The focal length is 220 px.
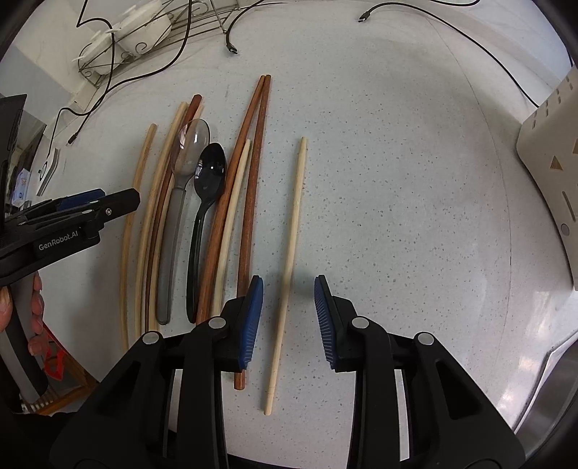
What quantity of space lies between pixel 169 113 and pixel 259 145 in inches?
4.72

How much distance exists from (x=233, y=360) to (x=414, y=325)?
11.4 centimetres

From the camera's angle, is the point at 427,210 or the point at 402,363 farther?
the point at 427,210

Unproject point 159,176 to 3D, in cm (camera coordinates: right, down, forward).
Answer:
(-10.9, -4.4, 16.3)

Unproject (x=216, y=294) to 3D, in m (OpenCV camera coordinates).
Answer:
(-0.046, 0.043, 0.136)

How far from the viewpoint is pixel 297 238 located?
138mm

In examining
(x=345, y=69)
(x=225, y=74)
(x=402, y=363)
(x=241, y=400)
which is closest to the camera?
(x=402, y=363)

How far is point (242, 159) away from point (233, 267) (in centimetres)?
7.6

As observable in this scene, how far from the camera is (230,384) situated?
125mm

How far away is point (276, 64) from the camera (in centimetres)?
17.3

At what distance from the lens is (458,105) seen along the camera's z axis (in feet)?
0.45

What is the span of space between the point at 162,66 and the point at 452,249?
0.39m

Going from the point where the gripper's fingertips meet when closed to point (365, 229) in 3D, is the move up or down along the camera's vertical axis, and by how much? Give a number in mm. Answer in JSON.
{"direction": "up", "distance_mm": 36}

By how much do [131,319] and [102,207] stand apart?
0.10 meters

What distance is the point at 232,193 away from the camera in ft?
0.48

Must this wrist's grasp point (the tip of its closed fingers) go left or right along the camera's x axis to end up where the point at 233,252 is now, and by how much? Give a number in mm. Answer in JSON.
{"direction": "left", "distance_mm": 37}

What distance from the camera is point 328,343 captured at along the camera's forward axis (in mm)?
78

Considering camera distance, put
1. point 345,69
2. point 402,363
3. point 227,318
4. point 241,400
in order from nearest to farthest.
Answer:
1. point 402,363
2. point 227,318
3. point 241,400
4. point 345,69

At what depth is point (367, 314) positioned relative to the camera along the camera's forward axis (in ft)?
0.40

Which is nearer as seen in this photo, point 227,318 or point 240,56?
point 227,318

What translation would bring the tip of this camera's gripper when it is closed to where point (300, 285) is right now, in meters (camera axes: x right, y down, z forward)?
(0.007, -0.002, 0.003)

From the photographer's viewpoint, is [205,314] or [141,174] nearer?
[205,314]

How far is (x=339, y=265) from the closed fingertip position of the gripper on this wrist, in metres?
0.03

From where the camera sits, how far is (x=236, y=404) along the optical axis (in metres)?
0.12

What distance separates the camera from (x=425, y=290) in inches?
4.67

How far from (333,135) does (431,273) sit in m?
0.12

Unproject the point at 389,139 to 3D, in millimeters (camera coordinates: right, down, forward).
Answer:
(75, -64, 141)
